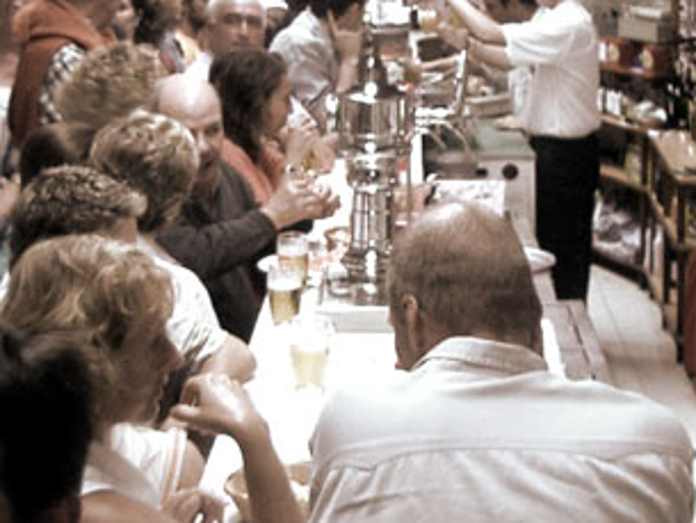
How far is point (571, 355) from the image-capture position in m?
4.08

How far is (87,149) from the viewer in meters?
4.47

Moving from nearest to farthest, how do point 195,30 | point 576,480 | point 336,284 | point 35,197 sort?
point 576,480 → point 35,197 → point 336,284 → point 195,30

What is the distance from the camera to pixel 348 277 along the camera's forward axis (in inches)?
173

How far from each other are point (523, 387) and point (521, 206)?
4538mm

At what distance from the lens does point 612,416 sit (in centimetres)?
245

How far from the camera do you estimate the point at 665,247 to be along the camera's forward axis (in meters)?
8.67

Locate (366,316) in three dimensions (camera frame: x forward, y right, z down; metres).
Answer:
(4.18, 0.04, 0.13)

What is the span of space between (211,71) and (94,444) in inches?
125

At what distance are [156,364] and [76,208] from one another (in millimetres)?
757

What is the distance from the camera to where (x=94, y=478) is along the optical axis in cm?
240

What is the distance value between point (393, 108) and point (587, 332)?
2.43 feet

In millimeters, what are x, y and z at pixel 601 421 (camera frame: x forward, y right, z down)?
(2441, 347, 220)

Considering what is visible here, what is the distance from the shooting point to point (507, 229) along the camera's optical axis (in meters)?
2.72

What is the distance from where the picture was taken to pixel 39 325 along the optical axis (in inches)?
99.6

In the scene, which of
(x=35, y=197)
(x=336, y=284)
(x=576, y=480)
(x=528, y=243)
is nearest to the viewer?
(x=576, y=480)

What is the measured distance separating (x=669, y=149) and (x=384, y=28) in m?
4.14

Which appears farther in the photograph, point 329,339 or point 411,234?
point 329,339

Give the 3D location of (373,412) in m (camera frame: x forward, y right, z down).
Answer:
(2.49, 0.04, 0.21)

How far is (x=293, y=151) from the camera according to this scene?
5.58 m

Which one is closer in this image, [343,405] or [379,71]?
[343,405]

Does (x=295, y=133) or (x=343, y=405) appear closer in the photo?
(x=343, y=405)

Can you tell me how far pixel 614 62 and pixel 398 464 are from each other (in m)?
7.48
